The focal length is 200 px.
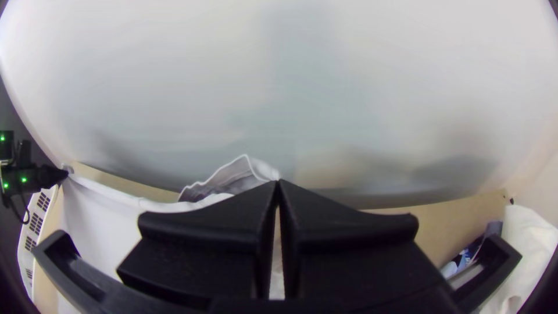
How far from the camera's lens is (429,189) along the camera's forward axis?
0.275 meters

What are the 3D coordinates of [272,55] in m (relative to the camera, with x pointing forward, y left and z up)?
(0.166, 0.006, 0.068)

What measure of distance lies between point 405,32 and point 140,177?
502 millimetres

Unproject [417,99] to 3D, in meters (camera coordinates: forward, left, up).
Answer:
(0.179, -0.152, 0.038)

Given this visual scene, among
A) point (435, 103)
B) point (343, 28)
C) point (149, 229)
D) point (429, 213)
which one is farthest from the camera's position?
point (429, 213)

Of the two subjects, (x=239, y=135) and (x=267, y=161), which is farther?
(x=267, y=161)

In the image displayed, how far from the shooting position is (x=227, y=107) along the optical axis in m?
0.212

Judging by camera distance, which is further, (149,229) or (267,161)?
(267,161)

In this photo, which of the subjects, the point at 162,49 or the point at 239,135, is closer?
the point at 162,49

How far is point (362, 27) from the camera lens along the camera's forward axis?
138mm

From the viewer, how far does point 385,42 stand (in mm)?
144

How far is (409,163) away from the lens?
0.839 feet

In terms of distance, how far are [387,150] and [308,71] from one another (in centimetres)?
15.8

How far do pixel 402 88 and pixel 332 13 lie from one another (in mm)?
106

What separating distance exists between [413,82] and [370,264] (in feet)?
0.644

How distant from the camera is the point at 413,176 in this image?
0.903 ft

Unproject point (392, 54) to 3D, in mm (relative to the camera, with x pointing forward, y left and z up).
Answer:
(151, -103, 71)

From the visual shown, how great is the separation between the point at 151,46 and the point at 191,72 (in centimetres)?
5.5

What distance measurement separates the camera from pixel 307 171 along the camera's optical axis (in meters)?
0.282

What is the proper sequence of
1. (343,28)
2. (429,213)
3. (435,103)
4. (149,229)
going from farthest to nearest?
(429,213)
(435,103)
(343,28)
(149,229)

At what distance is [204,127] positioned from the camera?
23.7cm

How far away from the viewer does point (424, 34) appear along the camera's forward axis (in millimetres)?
129

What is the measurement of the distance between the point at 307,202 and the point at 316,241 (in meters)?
0.030
